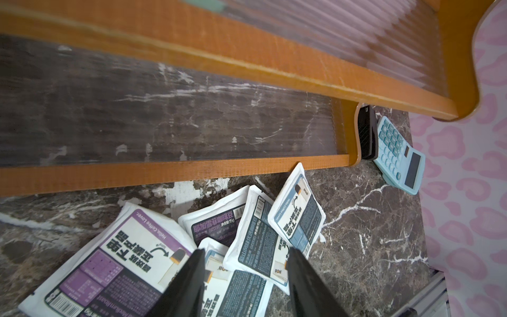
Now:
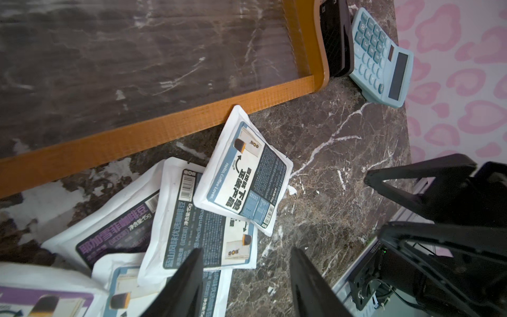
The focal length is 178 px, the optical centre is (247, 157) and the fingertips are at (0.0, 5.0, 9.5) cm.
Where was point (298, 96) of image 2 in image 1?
[336, 166]
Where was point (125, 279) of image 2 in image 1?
[212, 260]
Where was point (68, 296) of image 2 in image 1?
[189, 255]
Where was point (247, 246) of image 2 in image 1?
[287, 271]
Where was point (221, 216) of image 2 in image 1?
[275, 238]
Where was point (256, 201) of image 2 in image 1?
[301, 234]
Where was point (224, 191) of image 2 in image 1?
[284, 218]
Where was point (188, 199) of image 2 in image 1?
[258, 216]
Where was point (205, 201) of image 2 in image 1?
[272, 221]
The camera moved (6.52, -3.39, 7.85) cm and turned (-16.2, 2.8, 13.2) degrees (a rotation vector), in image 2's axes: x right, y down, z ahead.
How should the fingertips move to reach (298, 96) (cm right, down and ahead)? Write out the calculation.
In image 1: (336, 166)
Lens distortion: small
Without the rotation = (336, 166) rotated by (16.2, -2.8, -13.2) degrees = (323, 95)
Disparity in x = 323 - 298 = 25 px
Pixels from centre = 323 - 247 = 76 px
Depth = (focal length * move right - pixels from centre * move ahead) / disparity = (178 * 6.52 - 76 * 7.85) / 25 = (1160.56 - 596.6) / 25 = 563.96 / 25 = 22.6 cm
Right of the camera ≈ 6.4 cm
Down from the camera ≈ -7.3 cm
From the fingertips = (right, down, depth) - fingertips = (6.4, -7.3, 22.6) - (0.0, 5.0, 9.5) = (6.4, -12.3, 13.1) cm
Is that point where the fingertips would close? no
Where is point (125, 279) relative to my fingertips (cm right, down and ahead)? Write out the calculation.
In image 1: (212, 260)
Lens distortion: small
Without the rotation = (212, 260) rotated by (16.2, -2.8, -13.2) degrees = (224, 207)
Disparity in x = 224 - 125 = 99 px
Pixels from centre = 224 - 247 = -23 px
Depth = (focal length * move right - pixels from centre * move ahead) / disparity = (178 * 6.52 - (-23) * 7.85) / 99 = (1160.56 - (-180.55)) / 99 = 1341.11 / 99 = 13.5 cm
Right of the camera ≈ -9.3 cm
Down from the camera ≈ 8.7 cm
From the fingertips = (right, down, depth) - fingertips = (-9.3, 8.7, 13.5) - (0.0, 5.0, 9.5) = (-9.3, 3.7, 4.0) cm
Is that point where the fingertips would close? no
